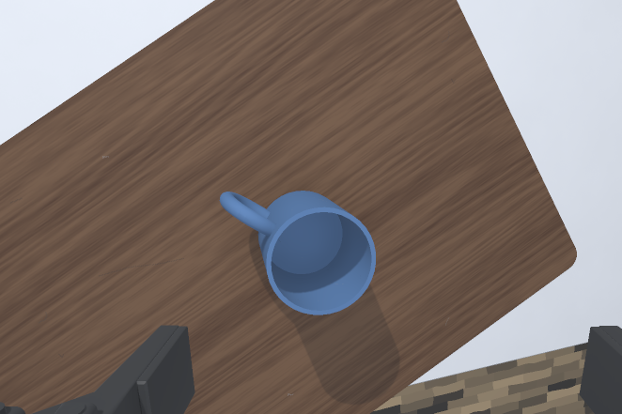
> teleop check: sideways distance from claw to the mug?
[A] right 4.1 cm [B] left 4.1 cm
B
> teleop check: sideways distance from claw to the spot at pixel (138, 158)?
[A] left 16.0 cm [B] right 16.0 cm
A
> teleop check: sideways distance from claw to the spot at pixel (519, 91)?
[A] left 12.9 cm [B] right 12.9 cm
B
> In the image, to point at the spot at pixel (519, 91), up or down for the end effector?
[A] down [B] up
B
